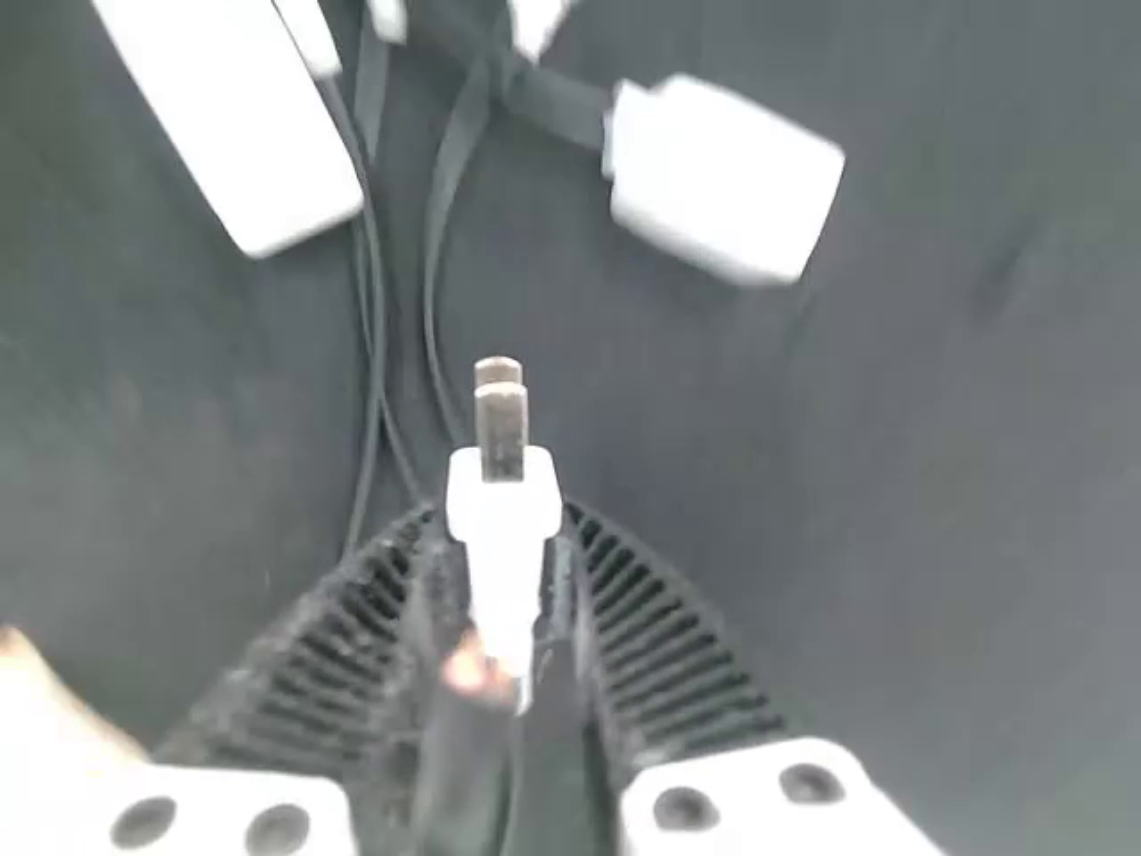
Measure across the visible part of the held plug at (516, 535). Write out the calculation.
True span ≈ 1.5 cm
Endpoints: (451, 535), (553, 535)
Span in the image = 553 - 451 = 102 px
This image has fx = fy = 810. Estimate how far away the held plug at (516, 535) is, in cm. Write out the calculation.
Depth = focal length * true span / span in the image = 810 * 1.5 / 102 = 11.9 cm
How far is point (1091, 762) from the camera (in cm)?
34.4
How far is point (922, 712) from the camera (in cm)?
30.4
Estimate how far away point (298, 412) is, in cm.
20.3
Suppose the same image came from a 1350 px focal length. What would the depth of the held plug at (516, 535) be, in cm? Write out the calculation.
Depth = focal length * true span / span in the image = 1350 * 1.5 / 102 = 19.9 cm
